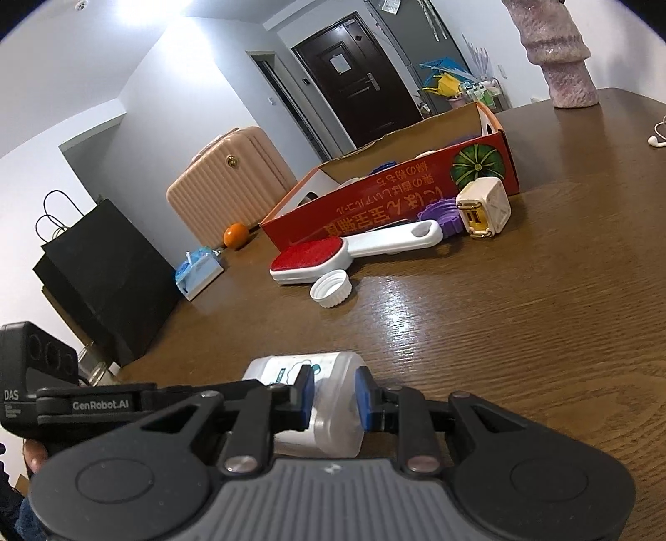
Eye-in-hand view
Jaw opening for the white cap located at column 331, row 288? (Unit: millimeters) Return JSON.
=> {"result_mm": 39}
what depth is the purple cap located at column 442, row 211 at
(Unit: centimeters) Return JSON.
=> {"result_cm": 29}
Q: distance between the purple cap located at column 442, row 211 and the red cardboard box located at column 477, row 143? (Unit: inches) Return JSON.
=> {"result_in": 3}
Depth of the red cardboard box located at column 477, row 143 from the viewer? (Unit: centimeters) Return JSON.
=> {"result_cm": 25}
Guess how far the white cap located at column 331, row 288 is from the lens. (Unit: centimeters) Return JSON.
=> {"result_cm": 31}
